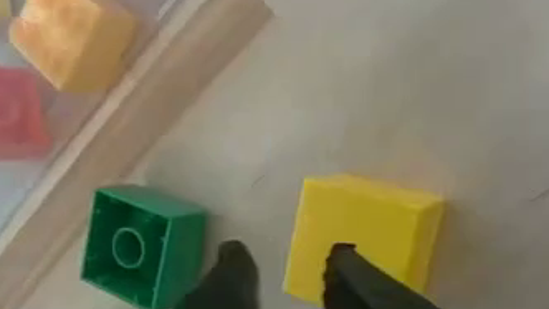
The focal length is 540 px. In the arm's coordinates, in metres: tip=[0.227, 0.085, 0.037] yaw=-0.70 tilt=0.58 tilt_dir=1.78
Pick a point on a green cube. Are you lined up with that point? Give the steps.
Green cube: pixel (143, 250)
Going straight down, the gripper lands at: (360, 238)
Error right in the image ≈ -0.061 m
Error up in the image ≈ -0.005 m
Image right, in the arm's axes = (cos(yaw), sin(yaw)) = (cos(-0.70), sin(-0.70)) = (0.765, -0.644)
Image up, in the arm's axes = (-sin(yaw), cos(yaw)) = (0.644, 0.765)
Move = error right × image right + error up × image up = -0.061 × (0.765, -0.644) + (-0.005) × (0.644, 0.765) = (-0.050, 0.035) m
Goal = tip + move = (0.227, 0.085) + (-0.050, 0.035) = (0.177, 0.120) m
Distance to move = √((-0.050)² + 0.035²) = 0.061 m
Lined up (within 0.02 m)? 0.061 ≥ 0.02, so no
